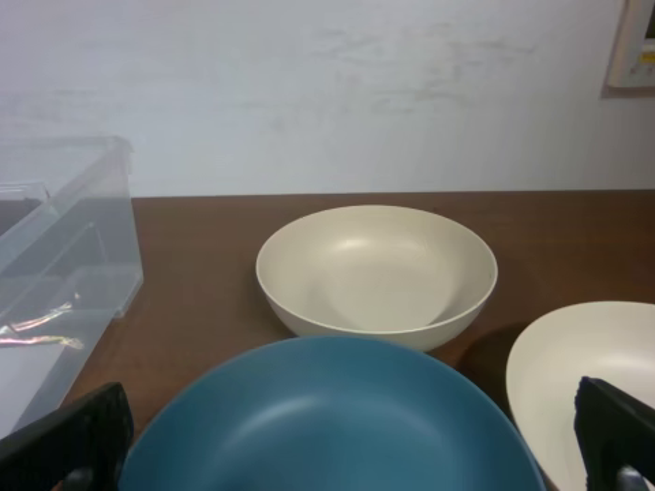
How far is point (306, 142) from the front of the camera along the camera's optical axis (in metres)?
0.600

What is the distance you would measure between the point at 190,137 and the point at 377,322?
38.3cm

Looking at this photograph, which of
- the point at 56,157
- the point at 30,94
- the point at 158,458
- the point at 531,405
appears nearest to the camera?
the point at 158,458

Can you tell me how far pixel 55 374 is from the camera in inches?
13.27

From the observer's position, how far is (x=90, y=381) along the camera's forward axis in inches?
13.24

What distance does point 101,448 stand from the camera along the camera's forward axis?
0.089 metres

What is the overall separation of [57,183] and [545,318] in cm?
43.0

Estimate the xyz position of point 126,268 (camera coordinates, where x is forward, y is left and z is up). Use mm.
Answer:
(400, 179, -20)

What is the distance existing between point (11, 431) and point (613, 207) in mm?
657

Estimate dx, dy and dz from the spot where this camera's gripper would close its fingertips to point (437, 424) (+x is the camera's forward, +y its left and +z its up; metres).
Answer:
(0.167, -0.063, -0.073)

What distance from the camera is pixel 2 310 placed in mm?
241

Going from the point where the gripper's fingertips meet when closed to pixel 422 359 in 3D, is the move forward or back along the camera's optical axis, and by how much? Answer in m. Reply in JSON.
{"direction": "forward", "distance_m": 0.175}

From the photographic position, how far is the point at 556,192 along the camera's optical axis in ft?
1.990

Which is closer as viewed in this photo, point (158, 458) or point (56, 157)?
point (158, 458)

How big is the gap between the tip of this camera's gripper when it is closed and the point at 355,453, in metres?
0.199

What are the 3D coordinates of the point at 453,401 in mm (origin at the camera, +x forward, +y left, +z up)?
(256, -74, -91)

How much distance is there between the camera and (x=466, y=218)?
546mm

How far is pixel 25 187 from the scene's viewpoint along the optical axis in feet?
1.368

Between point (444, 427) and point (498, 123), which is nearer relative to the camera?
point (444, 427)

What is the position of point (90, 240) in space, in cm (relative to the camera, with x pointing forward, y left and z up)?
(33.6, 17.7, 0.4)

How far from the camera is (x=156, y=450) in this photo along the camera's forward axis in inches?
9.11

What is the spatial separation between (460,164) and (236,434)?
466 millimetres

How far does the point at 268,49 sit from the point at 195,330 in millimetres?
354

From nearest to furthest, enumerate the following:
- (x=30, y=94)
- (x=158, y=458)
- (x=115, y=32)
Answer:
1. (x=158, y=458)
2. (x=115, y=32)
3. (x=30, y=94)

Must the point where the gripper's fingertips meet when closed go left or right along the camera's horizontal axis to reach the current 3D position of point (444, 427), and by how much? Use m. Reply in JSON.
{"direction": "right", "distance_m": 0.066}

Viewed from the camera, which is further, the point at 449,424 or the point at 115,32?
the point at 115,32

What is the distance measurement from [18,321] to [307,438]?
0.188 m
